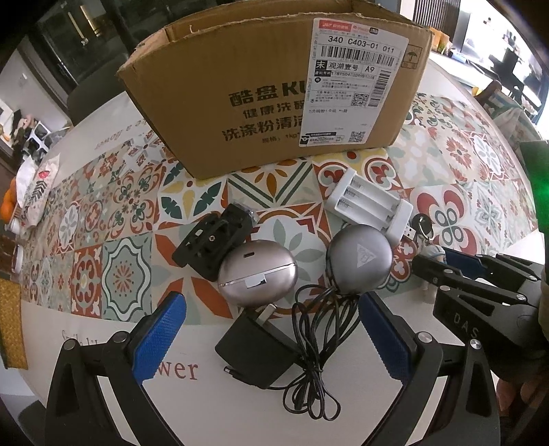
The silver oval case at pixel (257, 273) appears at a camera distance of 15.0 cm.
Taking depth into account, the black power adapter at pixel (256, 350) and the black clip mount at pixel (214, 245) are 8.8 cm apart.
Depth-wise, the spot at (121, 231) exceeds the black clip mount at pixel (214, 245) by 5.1 cm.
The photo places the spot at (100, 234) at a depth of 22.2 cm.
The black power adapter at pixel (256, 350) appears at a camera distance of 13.3 cm.
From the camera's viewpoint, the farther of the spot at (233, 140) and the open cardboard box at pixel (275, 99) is the spot at (233, 140).
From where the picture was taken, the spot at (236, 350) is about 13.5 cm away.
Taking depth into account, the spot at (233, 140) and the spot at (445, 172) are 25.0 cm apart.
